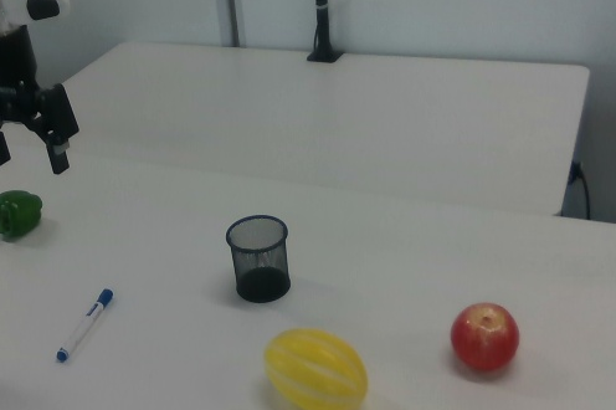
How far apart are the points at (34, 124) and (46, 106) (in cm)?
3.2
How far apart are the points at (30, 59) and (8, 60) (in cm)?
3.0
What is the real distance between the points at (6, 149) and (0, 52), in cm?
15.7
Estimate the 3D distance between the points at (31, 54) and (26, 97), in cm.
4.8
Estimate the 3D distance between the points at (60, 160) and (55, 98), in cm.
7.6
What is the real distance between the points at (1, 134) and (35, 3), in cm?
18.8
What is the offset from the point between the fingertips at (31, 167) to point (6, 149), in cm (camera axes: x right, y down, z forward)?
-3.5, -2.2, 2.0
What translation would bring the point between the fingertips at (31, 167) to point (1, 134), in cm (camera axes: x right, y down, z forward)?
-3.8, -3.9, 1.0
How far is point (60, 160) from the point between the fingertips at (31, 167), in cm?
5.8
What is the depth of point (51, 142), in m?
0.837
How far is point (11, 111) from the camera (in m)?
0.832
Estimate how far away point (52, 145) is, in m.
0.847
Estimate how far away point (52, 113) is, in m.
0.813
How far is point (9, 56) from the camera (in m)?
0.795
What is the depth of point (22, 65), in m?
0.809
